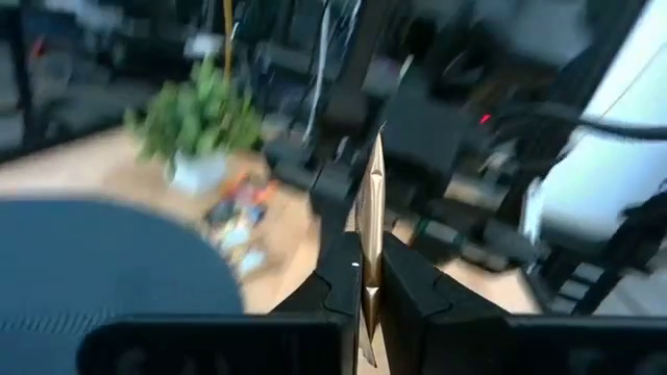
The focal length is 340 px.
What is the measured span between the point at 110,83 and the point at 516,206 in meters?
3.273

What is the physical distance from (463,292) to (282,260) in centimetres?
36.0

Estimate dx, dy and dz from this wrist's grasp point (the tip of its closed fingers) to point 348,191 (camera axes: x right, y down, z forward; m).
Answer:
(-0.003, -0.019, 0.106)

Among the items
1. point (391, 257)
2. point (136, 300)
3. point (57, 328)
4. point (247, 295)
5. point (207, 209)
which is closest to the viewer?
point (391, 257)

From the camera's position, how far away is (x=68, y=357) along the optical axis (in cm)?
24.5

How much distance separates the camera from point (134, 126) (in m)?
0.436

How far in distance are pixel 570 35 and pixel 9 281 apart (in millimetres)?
452

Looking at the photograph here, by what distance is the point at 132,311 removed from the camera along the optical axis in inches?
11.49

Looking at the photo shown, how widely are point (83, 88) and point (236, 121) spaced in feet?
10.322

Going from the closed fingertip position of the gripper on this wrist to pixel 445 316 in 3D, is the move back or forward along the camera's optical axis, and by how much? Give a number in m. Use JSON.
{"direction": "back", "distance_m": 0.051}

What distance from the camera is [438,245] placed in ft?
0.684

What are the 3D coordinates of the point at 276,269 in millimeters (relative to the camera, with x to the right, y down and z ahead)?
(-70, 91, 395)

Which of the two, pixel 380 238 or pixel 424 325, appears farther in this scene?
pixel 380 238

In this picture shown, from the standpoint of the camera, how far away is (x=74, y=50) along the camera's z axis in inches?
106.49

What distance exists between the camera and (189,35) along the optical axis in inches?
68.10

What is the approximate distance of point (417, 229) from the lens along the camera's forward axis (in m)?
0.216

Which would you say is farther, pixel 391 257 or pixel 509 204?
pixel 509 204

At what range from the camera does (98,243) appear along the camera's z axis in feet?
1.153

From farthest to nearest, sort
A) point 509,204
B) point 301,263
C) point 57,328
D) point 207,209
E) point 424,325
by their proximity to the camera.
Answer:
1. point 509,204
2. point 207,209
3. point 301,263
4. point 57,328
5. point 424,325

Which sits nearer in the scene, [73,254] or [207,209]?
[73,254]

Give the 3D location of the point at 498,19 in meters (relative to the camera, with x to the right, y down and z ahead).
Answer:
(0.086, -0.091, 0.177)

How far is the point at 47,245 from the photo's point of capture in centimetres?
33.2

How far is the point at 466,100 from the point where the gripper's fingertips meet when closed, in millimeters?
146

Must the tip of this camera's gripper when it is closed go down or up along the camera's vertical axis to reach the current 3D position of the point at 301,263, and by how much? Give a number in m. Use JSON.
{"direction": "down", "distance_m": 0.069}

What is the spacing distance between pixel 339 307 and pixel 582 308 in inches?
31.31

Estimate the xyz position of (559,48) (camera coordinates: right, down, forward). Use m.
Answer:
(0.118, -0.076, 0.177)

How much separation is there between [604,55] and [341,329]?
63.5cm
